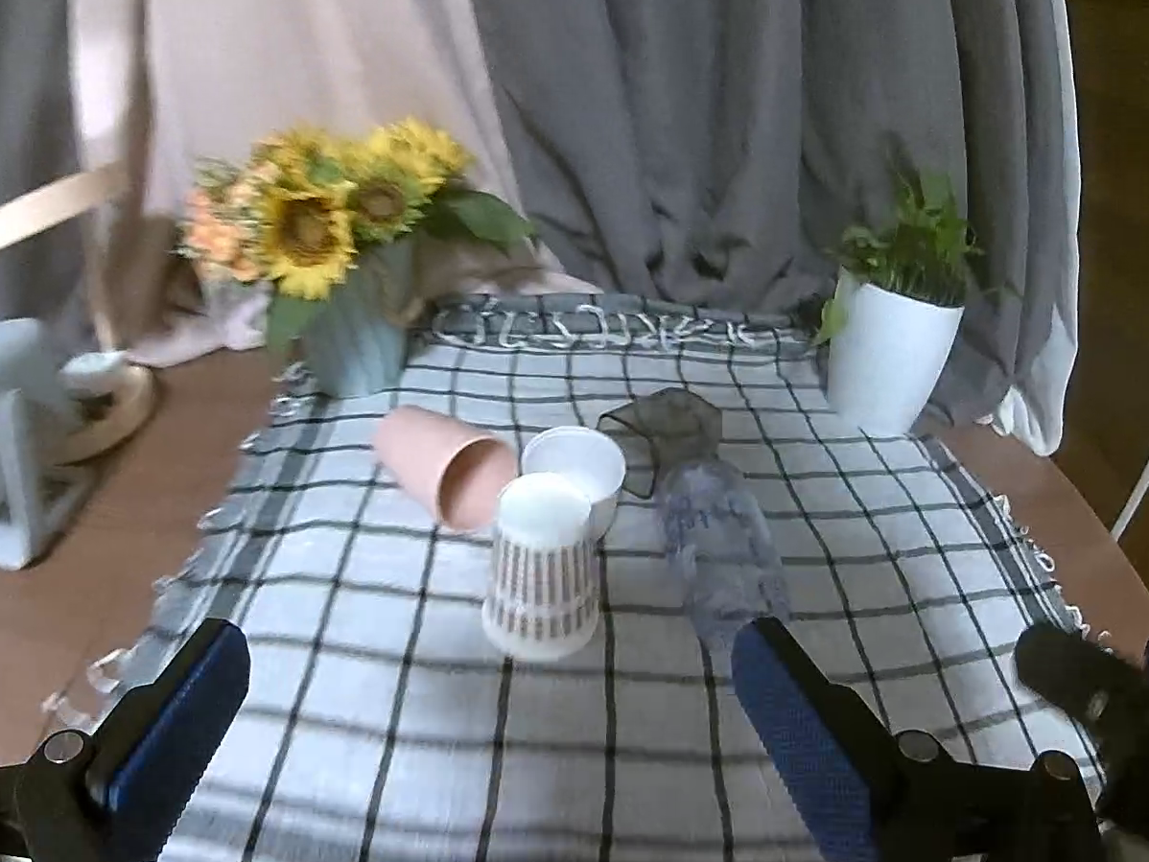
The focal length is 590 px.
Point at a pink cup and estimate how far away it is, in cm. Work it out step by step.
Location: (446, 459)
Endpoints: (419, 502), (462, 422)
Size in the image = sqrt((462 - 419)**2 + (502 - 422)**2) = 91 px
True size ~ 6.2 cm
Distance from the camera = focal length * true size / size in the image = 590 * 6.2 / 91 = 40.2 cm
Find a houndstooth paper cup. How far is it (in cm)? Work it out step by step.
Location: (542, 585)
Endpoints: (490, 566), (597, 566)
Size in the image = 597 - 490 = 107 px
True size ~ 5.8 cm
Distance from the camera = focal length * true size / size in the image = 590 * 5.8 / 107 = 32.0 cm
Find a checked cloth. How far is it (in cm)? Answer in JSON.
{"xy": [403, 788], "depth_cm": 26.4}
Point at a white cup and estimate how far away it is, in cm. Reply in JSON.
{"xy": [584, 455], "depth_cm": 39.2}
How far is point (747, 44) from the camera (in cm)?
43.2
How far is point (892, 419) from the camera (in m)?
0.49
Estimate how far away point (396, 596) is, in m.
0.37
